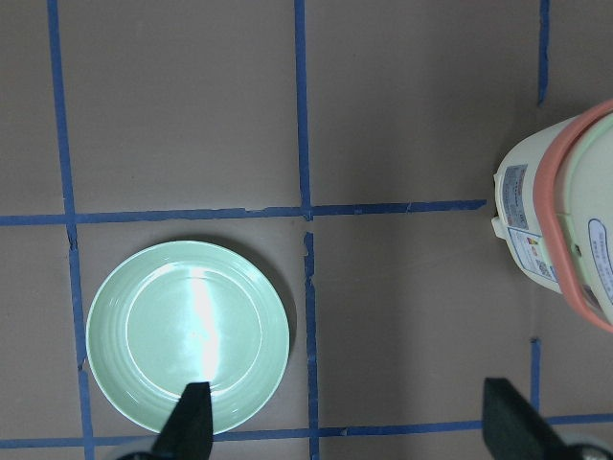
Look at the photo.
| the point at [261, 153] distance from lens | 0.455 m. |
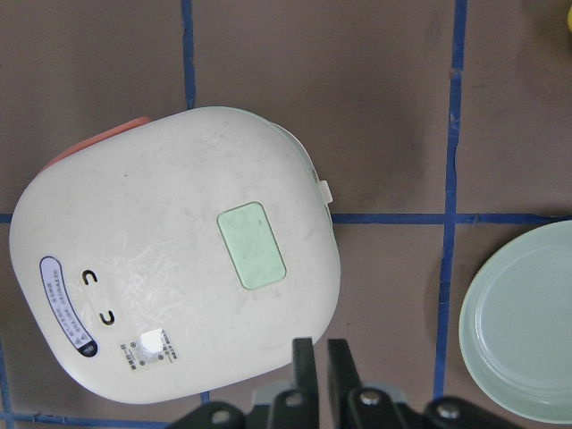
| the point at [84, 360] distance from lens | 0.243 m. |
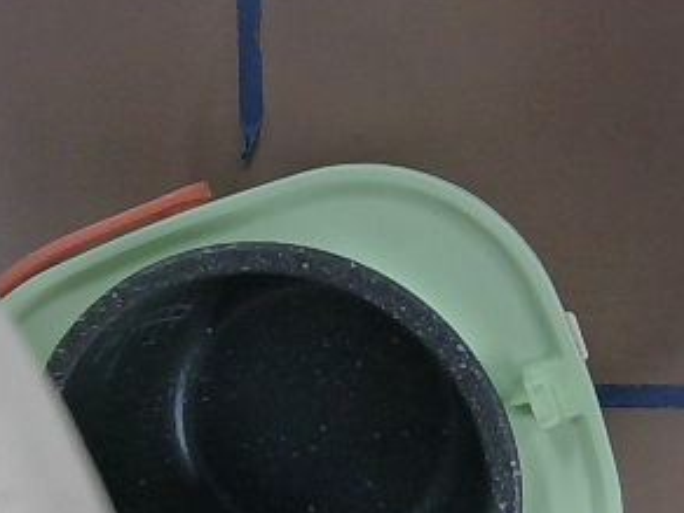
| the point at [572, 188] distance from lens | 0.445 m. |
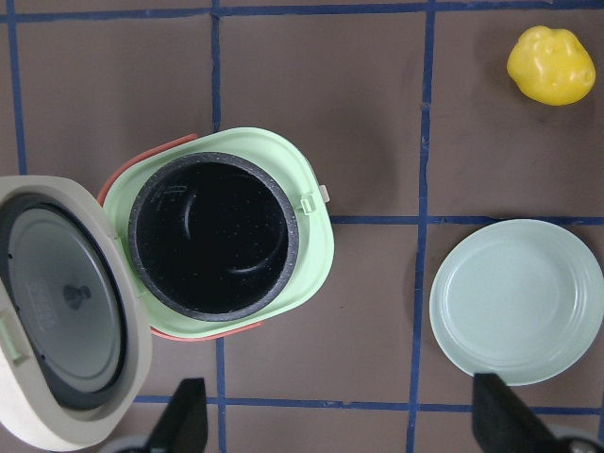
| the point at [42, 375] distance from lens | 0.238 m. |
